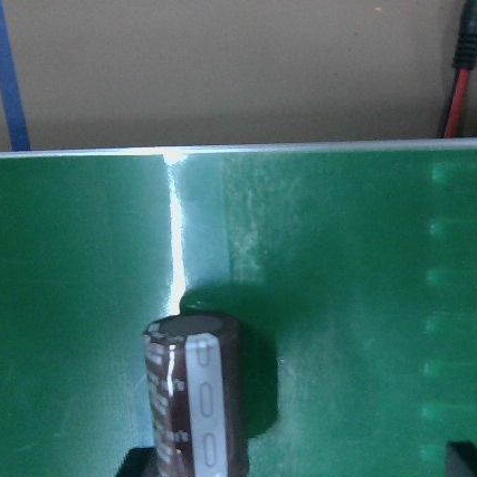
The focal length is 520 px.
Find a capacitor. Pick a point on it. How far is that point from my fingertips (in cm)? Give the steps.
Where the fingertips would meet: at (298, 458), depth ≈ 16.0 cm
Capacitor: at (193, 363), depth ≈ 15.2 cm
Forward = object depth - fingertip depth = 15.2 - 16.0 = -0.8 cm
Right of the fingertips ≈ -3.1 cm
Down from the fingertips ≈ -3.1 cm
Straight-line distance = √(forward² + right² + down²) = √((-0.8)² + (-3.1)² + (-3.1)²) = 4.5 cm
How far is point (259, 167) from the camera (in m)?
0.16
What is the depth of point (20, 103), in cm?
24.3
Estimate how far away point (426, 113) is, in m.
0.21
